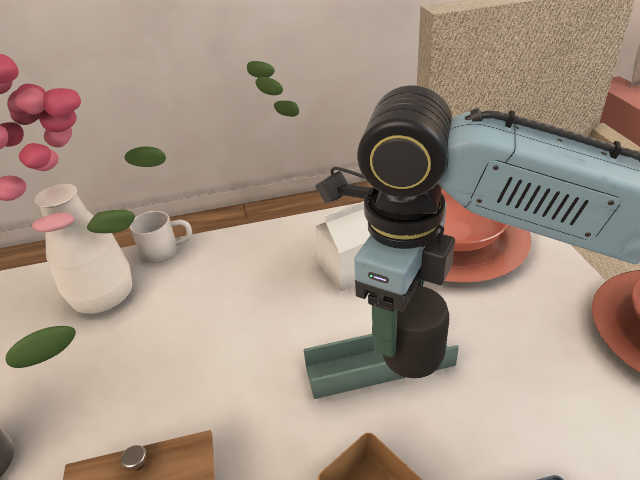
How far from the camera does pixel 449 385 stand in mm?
744

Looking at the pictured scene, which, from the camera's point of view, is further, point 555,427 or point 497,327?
point 497,327

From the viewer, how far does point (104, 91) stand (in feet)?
6.60

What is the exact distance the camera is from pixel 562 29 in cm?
124.2

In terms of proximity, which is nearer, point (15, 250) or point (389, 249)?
point (389, 249)

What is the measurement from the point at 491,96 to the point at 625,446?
35.91 inches

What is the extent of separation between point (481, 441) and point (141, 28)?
1.84m

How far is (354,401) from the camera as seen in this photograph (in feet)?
2.41

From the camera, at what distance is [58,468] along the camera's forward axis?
68.7cm

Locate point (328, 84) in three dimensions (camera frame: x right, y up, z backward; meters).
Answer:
(0.036, 0.668, -2.197)

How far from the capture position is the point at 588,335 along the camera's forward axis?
2.613ft

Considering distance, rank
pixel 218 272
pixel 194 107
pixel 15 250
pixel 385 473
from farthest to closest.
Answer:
pixel 15 250, pixel 194 107, pixel 218 272, pixel 385 473

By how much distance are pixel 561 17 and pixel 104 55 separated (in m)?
1.57

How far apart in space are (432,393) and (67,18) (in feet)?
6.02

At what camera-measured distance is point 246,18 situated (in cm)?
196.4

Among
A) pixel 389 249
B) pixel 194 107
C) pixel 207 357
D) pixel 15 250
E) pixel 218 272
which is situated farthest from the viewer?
pixel 15 250

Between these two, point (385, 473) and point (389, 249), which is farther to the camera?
point (385, 473)

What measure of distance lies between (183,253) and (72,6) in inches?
51.54

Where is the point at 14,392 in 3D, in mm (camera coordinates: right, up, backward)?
(-472, -235, -790)

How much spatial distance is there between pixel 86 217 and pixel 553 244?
0.83m

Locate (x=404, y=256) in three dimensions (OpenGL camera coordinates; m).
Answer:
(0.071, -0.014, -0.432)

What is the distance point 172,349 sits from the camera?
0.83 metres

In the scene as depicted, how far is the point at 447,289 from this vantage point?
2.939 feet
